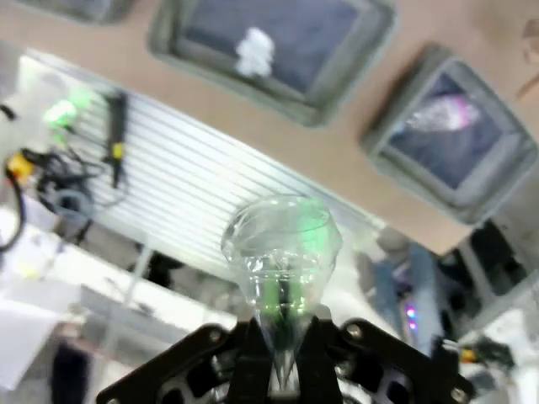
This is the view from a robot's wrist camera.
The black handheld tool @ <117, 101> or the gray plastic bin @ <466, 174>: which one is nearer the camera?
The gray plastic bin
